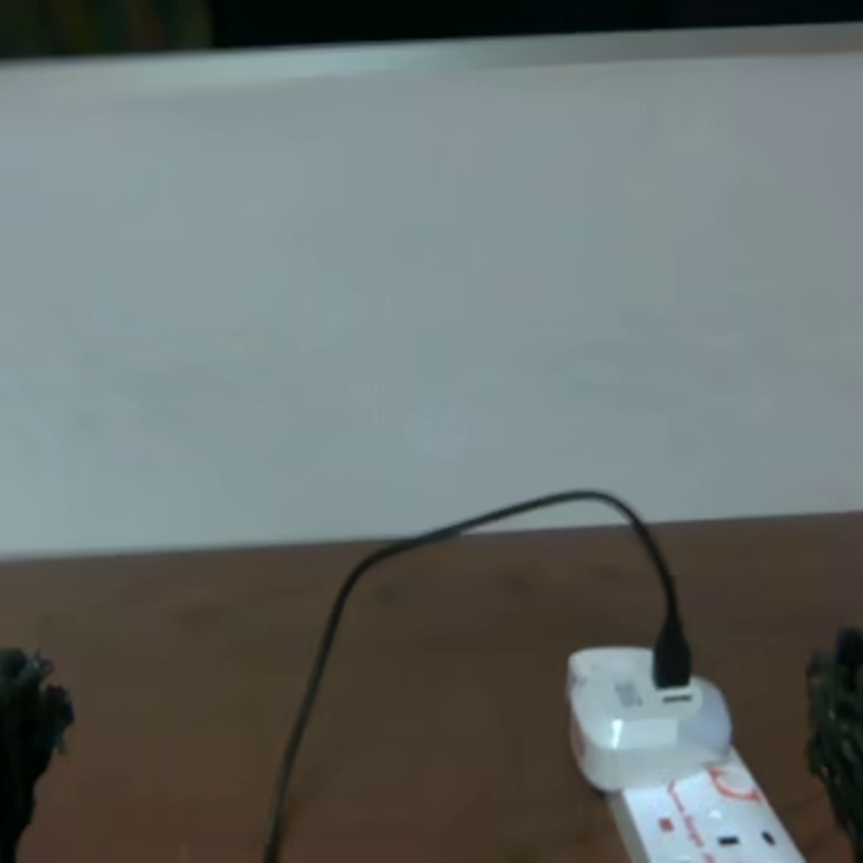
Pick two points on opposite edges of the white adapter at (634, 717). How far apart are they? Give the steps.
Actual size ≈ 7.0 cm
Edge pixels: (572, 721), (728, 712)
Size in pixels = √((728 - 572)² + (721 - 712)²) = 156 px
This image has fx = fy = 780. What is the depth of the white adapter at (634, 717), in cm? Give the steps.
Depth = focal length · actual size / size in pixels = 780 · 7.0 / 156 = 35.0 cm
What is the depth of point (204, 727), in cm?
43.6
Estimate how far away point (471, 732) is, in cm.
42.0
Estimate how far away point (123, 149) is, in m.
0.552
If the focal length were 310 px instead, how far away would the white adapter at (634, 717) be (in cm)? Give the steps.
Depth = focal length · actual size / size in pixels = 310 · 7.0 / 156 = 13.9 cm
